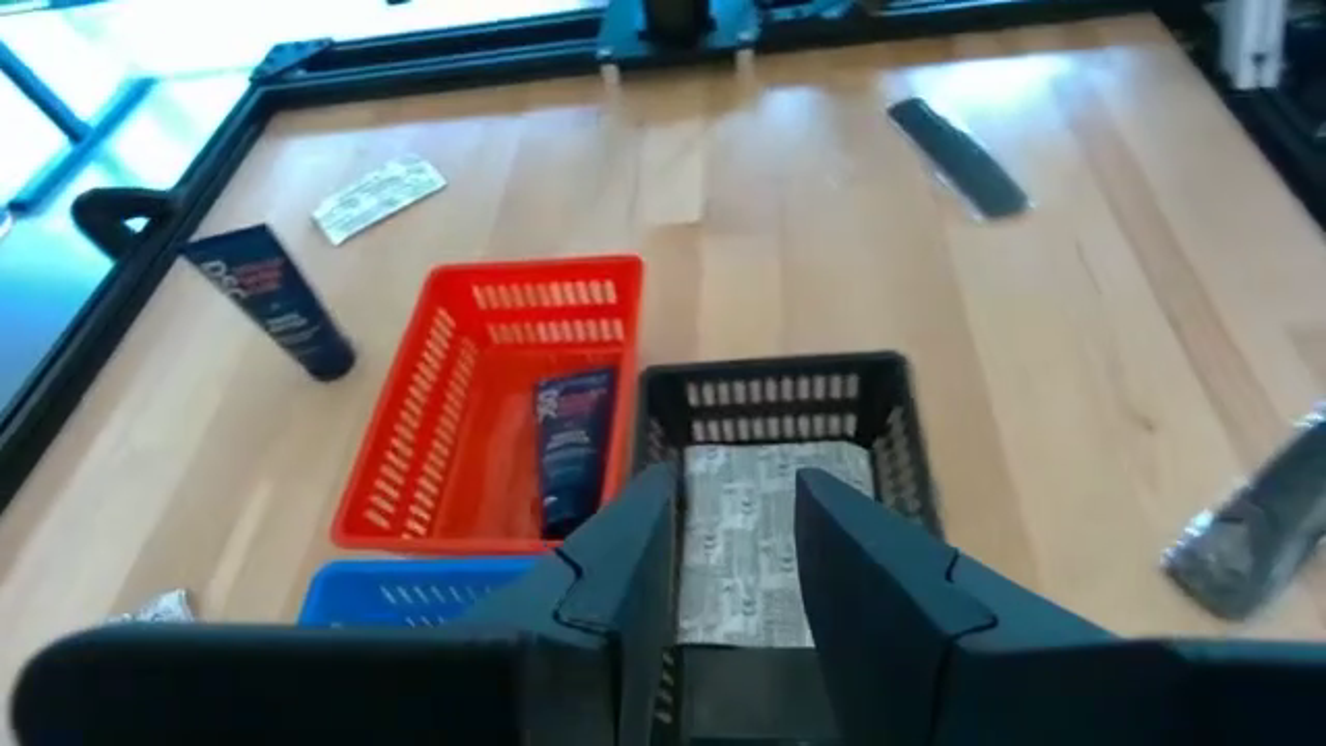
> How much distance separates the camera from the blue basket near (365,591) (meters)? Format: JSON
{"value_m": 0.260}
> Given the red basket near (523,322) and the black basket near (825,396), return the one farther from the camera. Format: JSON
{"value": "red basket"}
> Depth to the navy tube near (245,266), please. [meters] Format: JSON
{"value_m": 0.329}
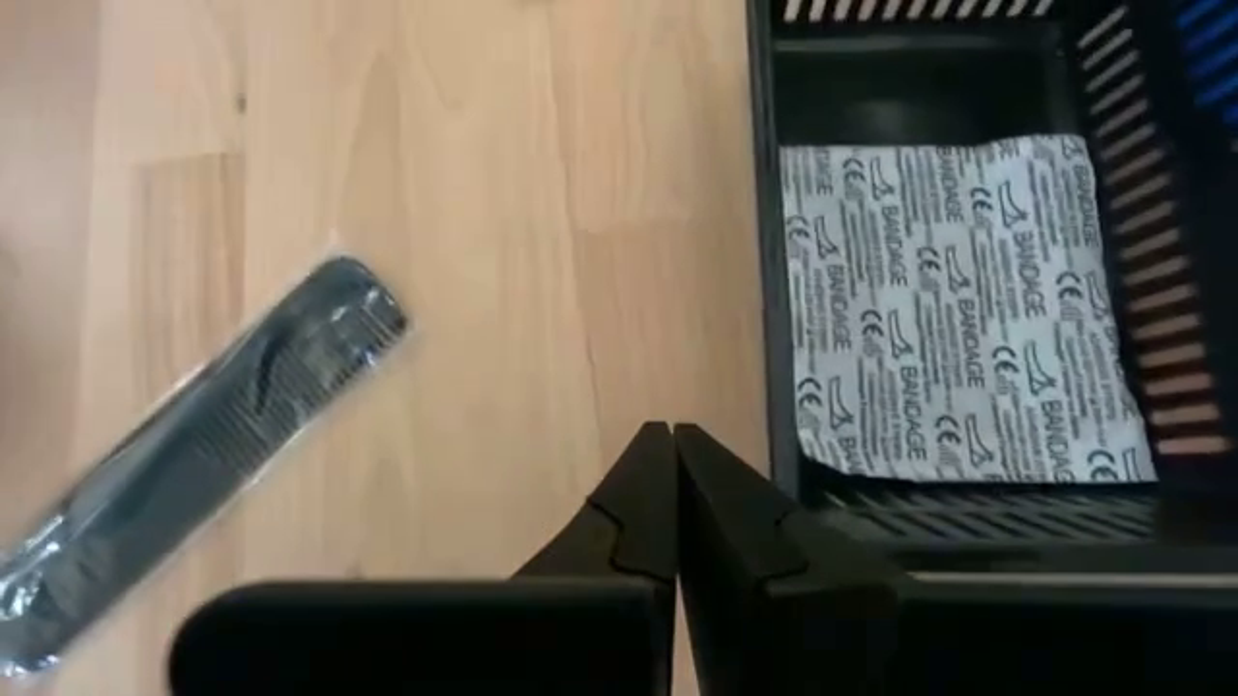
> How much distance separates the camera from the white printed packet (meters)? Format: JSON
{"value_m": 0.152}
